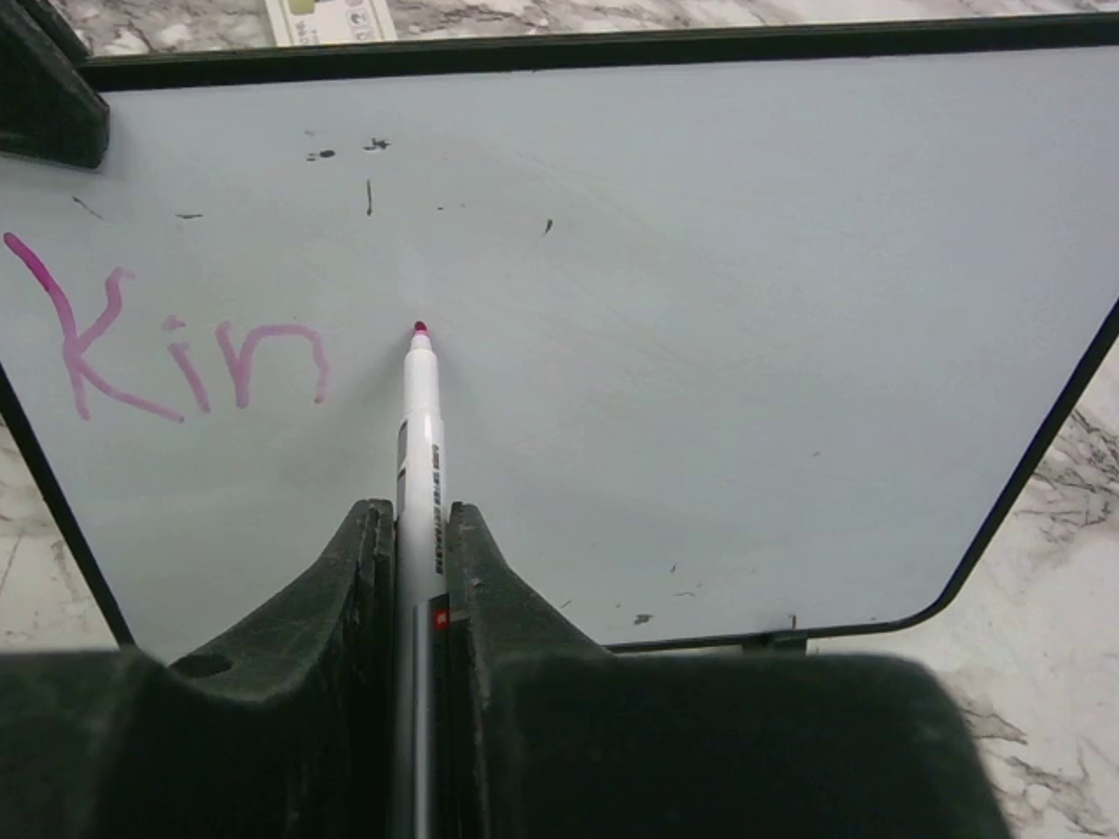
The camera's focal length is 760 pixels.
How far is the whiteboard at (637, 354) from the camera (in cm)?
20.5
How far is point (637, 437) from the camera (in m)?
0.220
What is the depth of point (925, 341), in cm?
20.5
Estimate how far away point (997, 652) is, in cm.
31.4
